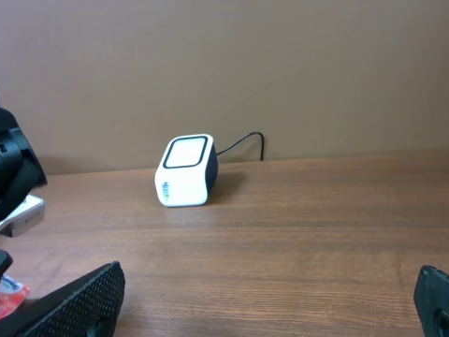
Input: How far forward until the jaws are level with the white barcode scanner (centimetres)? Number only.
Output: 38.5
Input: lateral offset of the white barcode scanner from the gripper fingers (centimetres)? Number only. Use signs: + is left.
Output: +13.7
